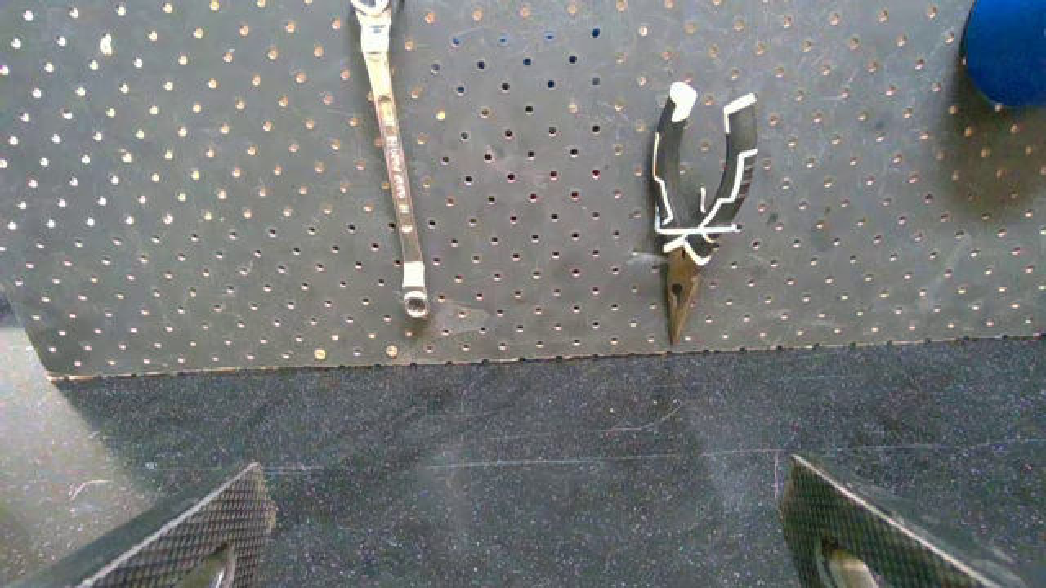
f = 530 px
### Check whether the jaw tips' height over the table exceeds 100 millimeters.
yep

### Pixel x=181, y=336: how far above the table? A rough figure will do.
~32 millimeters

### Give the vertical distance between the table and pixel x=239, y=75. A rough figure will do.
~200 millimeters

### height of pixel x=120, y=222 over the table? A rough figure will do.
~117 millimeters

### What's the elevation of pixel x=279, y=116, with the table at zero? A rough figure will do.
~177 millimeters

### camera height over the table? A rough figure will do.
~230 millimeters

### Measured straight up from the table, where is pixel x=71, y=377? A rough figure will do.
~0 millimeters

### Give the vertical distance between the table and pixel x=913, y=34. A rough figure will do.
~203 millimeters

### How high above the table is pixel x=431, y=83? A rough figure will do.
~190 millimeters

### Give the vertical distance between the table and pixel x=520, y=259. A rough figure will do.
~80 millimeters

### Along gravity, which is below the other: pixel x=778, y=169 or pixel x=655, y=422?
pixel x=655, y=422

